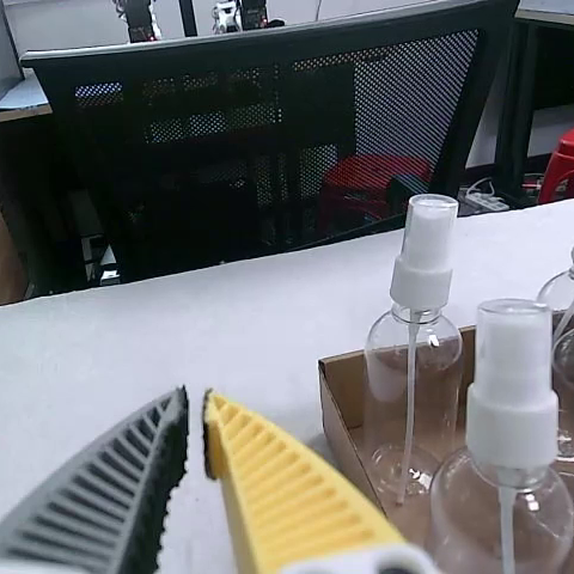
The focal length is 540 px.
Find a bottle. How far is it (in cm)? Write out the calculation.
Location: (413, 352)
Edges: (365, 348), (462, 350)
Size in the image = √((462 − 365)² + (350 − 348)²) = 97 px
Physical size ≈ 4.2 cm
Depth = focal length × physical size / size in the image = 540 × 4.2 / 97 = 23.4 cm
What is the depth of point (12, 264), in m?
1.73
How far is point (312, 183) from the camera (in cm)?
63.8
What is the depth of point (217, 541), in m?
0.26
